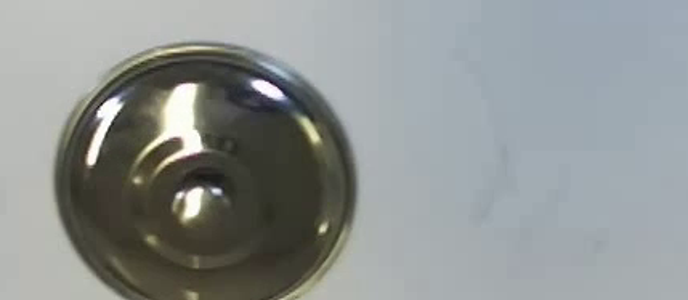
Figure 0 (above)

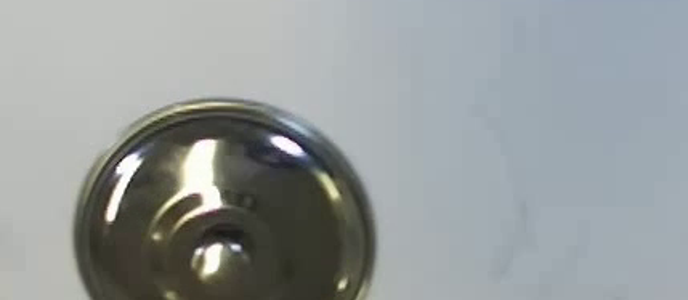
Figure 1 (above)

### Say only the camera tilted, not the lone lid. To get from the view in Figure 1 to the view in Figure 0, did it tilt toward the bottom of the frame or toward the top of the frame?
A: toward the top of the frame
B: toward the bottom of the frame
B

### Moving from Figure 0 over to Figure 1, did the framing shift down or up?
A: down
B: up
B

